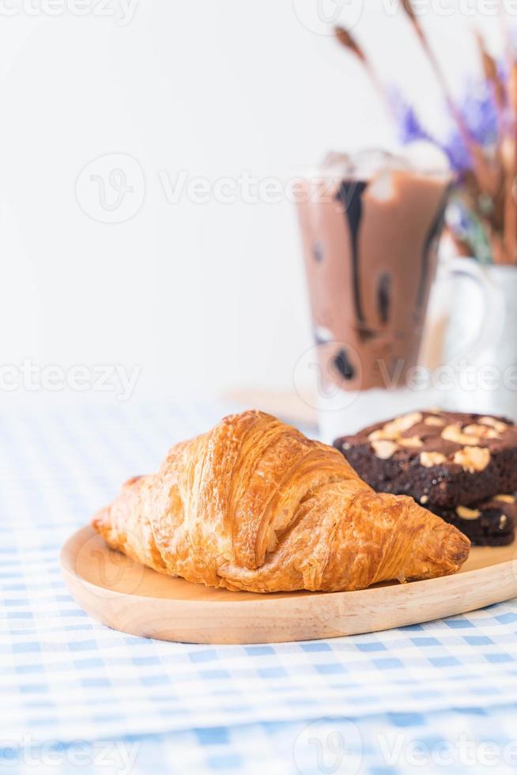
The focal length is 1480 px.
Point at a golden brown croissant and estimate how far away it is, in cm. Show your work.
Pixel: (273, 516)
Opposite edges: (118, 497), (469, 544)
Span in pixels = √((469 − 118)² + (544 − 497)²) = 354 px
Actual span ≈ 14.1 cm
Distance = focal length × actual span ÷ span in pixels = 1480 × 14.1 ÷ 354 = 58.9 cm
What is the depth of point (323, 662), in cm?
56.0
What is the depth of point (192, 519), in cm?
59.1
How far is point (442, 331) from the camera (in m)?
0.863
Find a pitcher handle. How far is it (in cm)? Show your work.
Pixel: (488, 308)
Opposite edges: (472, 260), (487, 349)
Span in pixels = √((487 − 472)² + (349 − 260)²) = 90 px
Actual span ≈ 5.0 cm
Distance = focal length × actual span ÷ span in pixels = 1480 × 5.0 ÷ 90 = 82.2 cm
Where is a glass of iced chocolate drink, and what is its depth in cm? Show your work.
Pixel: (367, 281)
Opposite edges: (358, 429), (375, 151)
Span in pixels = √((375 − 358)² + (429 − 151)²) = 279 px
Actual span ≈ 15.1 cm
Distance = focal length × actual span ÷ span in pixels = 1480 × 15.1 ÷ 279 = 80.1 cm
